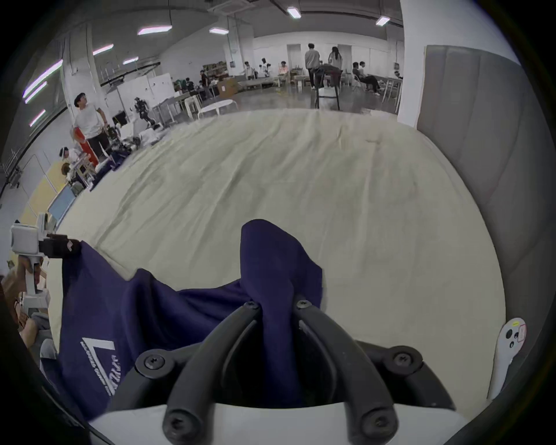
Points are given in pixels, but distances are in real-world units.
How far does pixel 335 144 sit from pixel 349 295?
32.7 centimetres

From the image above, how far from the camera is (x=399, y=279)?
14.5 cm

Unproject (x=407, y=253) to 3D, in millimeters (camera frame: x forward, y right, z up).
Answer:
(161, 159, -38)

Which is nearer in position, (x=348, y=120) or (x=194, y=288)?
(x=194, y=288)

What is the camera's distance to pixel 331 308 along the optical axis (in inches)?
5.55

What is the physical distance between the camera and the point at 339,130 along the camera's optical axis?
39.8 centimetres

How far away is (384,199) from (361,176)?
61mm

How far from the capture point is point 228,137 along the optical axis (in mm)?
437

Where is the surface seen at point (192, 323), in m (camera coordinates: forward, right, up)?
(0.113, -0.074, -0.086)

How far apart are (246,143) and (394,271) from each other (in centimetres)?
40.6

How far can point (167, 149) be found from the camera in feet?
1.638

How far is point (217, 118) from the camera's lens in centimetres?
66.6

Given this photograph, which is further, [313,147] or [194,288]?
[313,147]

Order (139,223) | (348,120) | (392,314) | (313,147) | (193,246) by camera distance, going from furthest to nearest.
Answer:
(348,120) > (313,147) > (139,223) > (193,246) > (392,314)

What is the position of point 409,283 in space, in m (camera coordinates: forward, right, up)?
(0.139, 0.148, -0.068)

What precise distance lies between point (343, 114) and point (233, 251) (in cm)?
63.4

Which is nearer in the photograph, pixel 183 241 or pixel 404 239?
pixel 404 239

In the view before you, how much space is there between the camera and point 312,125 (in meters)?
0.434

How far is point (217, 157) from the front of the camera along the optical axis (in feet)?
1.166

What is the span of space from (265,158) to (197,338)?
0.314 metres

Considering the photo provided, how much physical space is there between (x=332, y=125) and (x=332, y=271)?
0.451 m

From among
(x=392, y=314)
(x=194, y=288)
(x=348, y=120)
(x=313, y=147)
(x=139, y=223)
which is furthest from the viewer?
(x=348, y=120)

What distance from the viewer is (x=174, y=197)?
28.1cm
